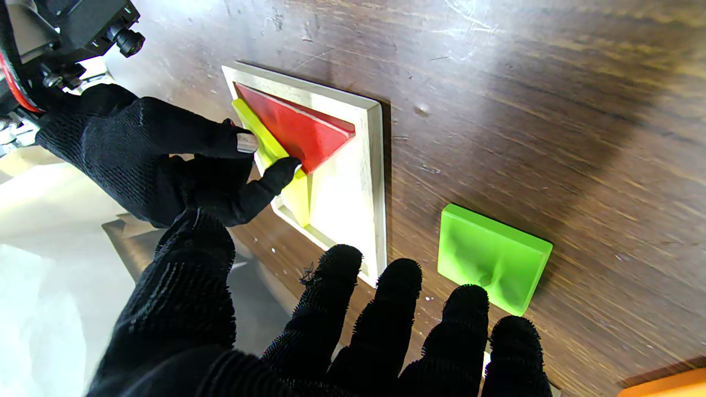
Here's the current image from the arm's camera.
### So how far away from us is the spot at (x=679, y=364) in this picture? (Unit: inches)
4.5 in

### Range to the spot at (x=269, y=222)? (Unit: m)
0.433 m

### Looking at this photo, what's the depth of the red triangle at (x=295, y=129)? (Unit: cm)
21.4 cm

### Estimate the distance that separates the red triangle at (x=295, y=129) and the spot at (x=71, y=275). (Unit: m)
0.782 m

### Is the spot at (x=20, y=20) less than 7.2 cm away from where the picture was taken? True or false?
False

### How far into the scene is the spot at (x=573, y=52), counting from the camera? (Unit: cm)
8.7 cm

